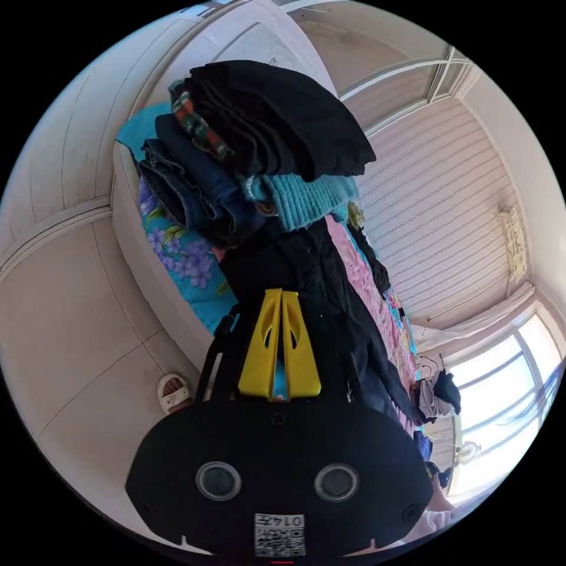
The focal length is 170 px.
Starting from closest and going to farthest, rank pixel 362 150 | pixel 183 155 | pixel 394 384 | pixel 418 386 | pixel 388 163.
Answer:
pixel 183 155, pixel 362 150, pixel 394 384, pixel 418 386, pixel 388 163

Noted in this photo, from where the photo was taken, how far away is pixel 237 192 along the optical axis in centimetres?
19.3

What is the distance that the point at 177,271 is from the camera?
0.237 meters

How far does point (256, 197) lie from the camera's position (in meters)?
0.190

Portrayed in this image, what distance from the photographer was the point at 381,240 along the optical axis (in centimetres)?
175.1

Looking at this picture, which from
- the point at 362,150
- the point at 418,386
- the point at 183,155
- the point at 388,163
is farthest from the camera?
the point at 388,163

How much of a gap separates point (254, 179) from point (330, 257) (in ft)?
0.973

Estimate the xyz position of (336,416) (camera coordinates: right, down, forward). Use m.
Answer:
(0.017, 0.044, 0.045)

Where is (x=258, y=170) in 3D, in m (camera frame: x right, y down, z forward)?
(-0.026, -0.110, 0.131)

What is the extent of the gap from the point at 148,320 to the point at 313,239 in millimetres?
782

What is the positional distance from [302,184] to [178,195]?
16.7 cm

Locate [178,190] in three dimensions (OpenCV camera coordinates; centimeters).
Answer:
(-14.6, -13.3, 17.3)

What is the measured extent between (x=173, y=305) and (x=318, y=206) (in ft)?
1.057

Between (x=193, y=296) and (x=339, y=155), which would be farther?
(x=193, y=296)

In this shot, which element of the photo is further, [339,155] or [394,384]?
[394,384]

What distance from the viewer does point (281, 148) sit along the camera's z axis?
122mm

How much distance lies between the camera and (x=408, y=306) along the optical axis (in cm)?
199.0

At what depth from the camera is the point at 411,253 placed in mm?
1640

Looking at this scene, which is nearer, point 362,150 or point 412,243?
point 362,150

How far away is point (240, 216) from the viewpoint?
0.689 ft

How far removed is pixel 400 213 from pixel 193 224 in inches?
81.25

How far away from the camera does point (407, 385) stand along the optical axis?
756 mm

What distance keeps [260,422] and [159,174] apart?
12.15 inches
